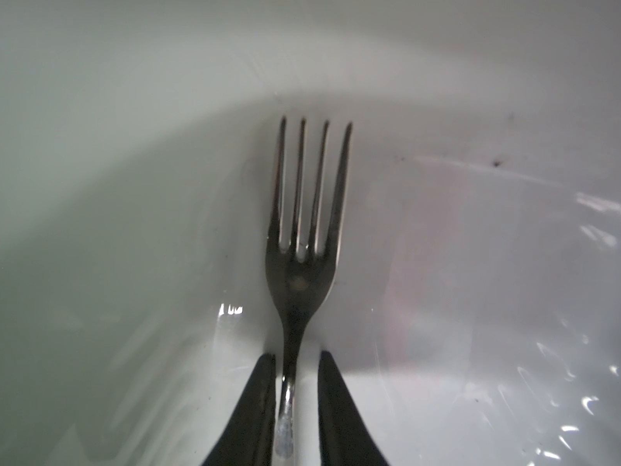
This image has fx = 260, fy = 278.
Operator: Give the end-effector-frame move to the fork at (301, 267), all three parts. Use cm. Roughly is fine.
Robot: 0 cm right / 4 cm up / 1 cm forward.
